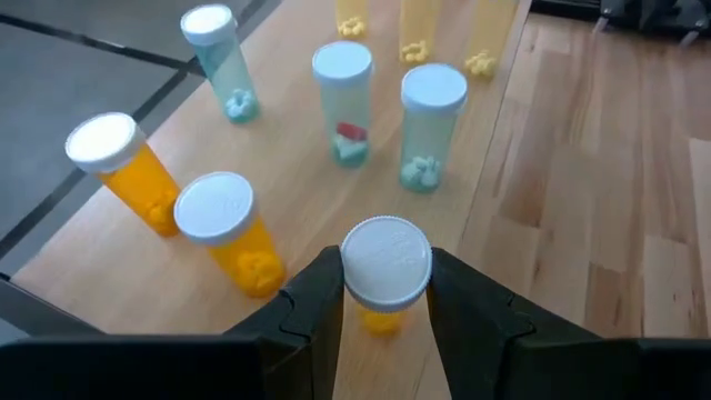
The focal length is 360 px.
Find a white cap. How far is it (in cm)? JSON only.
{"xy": [386, 250], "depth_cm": 9.9}
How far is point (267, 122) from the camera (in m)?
0.225
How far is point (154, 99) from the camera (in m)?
1.741
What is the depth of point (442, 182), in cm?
19.3
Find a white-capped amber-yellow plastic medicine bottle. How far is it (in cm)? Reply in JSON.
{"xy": [107, 149], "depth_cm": 13.5}
